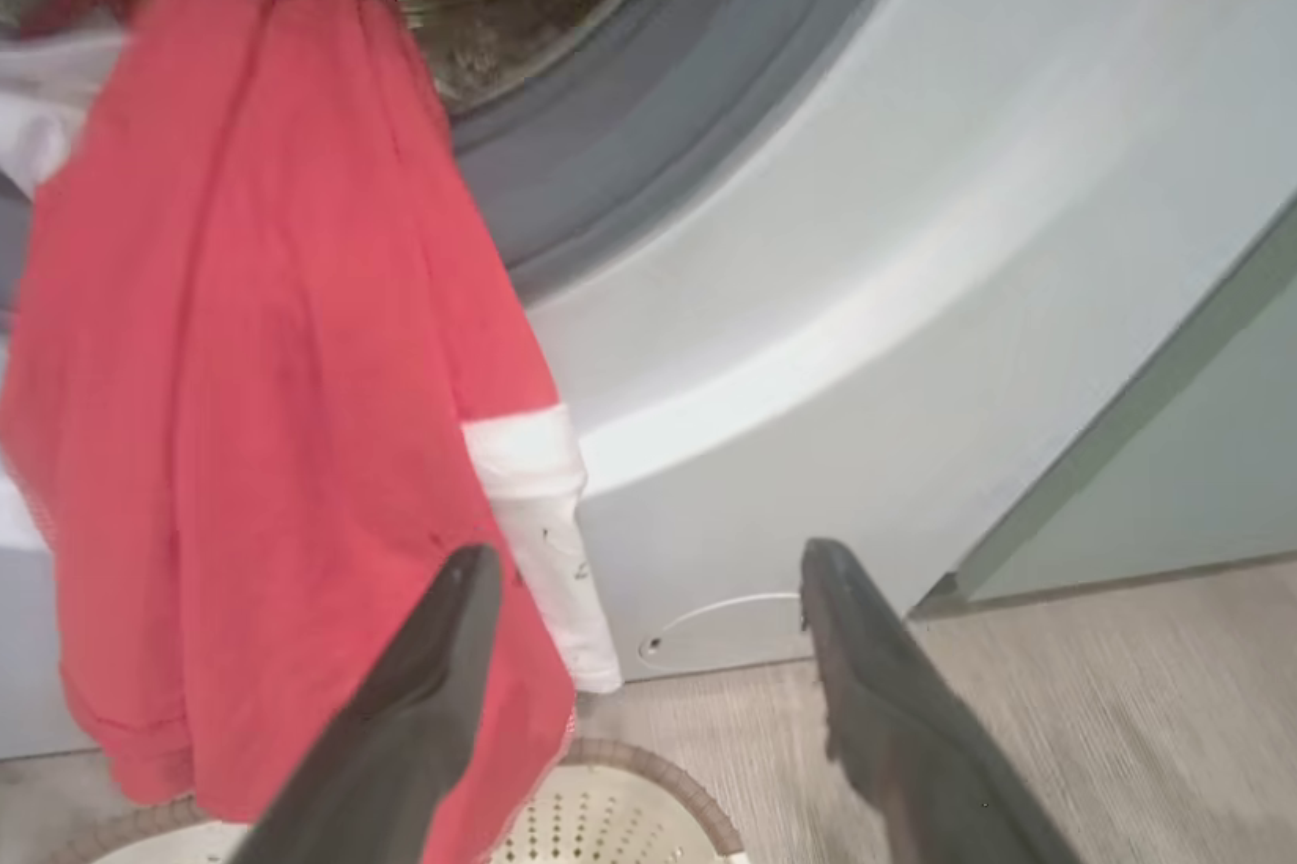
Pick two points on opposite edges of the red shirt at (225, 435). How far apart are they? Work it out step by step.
Actual size: about 14.3 cm
Opposite edges: (28, 511), (526, 320)
Apparent size = sqrt((526 - 28)^2 + (511 - 320)^2) = 533 px
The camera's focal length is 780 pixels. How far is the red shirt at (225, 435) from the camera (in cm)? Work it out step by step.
Depth = focal length * actual size / apparent size = 780 * 14.3 / 533 = 20.9 cm
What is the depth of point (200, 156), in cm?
18.9
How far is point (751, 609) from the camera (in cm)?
40.3
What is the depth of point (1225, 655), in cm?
58.0
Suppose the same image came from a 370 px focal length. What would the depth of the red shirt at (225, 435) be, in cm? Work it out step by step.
Depth = focal length * actual size / apparent size = 370 * 14.3 / 533 = 9.9 cm
